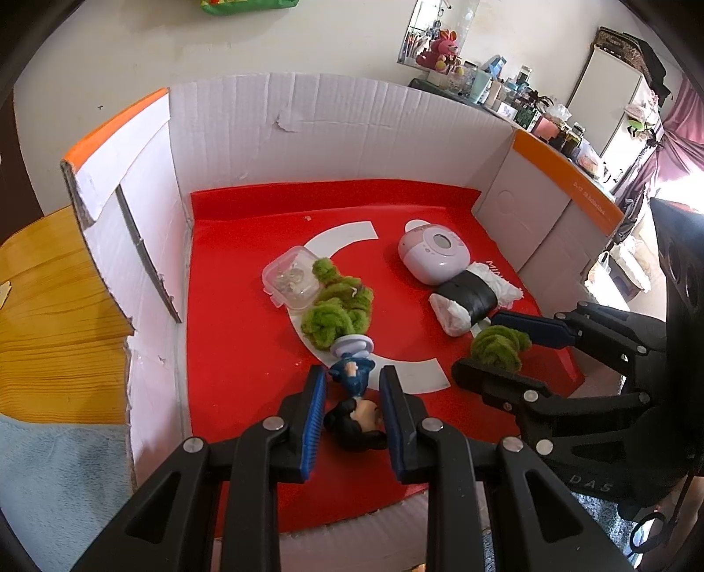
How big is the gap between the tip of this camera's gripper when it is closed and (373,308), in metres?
0.05

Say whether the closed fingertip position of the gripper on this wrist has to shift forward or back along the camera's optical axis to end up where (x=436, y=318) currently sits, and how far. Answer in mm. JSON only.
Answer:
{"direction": "forward", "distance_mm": 36}

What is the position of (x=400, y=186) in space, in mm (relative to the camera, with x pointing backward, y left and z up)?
(-208, -40, 100)

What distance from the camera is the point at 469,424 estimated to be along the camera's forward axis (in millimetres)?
126

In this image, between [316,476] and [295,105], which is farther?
[295,105]

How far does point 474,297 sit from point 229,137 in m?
0.18

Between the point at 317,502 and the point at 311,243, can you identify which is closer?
the point at 317,502

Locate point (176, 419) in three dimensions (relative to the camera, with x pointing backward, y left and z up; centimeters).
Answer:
(-9.6, 8.1, -5.2)

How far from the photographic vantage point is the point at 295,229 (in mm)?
187

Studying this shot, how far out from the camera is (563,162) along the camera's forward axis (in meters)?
0.14

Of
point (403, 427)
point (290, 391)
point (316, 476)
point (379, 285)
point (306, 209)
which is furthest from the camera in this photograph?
point (306, 209)

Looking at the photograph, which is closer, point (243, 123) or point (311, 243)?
point (243, 123)

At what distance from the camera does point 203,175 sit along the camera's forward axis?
145 millimetres

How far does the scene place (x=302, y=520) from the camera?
86 mm

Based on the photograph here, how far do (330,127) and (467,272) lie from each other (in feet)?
0.45

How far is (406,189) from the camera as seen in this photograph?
212 millimetres

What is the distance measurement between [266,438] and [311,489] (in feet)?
0.15

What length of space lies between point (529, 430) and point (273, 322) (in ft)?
0.44

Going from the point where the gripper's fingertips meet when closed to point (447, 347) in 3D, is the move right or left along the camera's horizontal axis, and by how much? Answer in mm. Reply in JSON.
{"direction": "right", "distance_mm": 57}

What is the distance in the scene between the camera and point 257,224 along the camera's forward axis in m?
0.18

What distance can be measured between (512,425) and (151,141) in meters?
0.25

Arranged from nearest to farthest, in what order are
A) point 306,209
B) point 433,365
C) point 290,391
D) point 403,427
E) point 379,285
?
point 403,427, point 290,391, point 433,365, point 379,285, point 306,209

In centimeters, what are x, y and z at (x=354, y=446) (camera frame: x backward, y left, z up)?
(-9.9, -0.1, -5.7)

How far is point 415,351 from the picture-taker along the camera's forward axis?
14.9cm

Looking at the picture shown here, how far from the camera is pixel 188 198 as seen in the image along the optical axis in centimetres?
15.2

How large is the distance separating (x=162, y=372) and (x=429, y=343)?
0.14 meters

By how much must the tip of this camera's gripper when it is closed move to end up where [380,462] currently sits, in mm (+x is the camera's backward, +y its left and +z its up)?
(23, -13, -36)
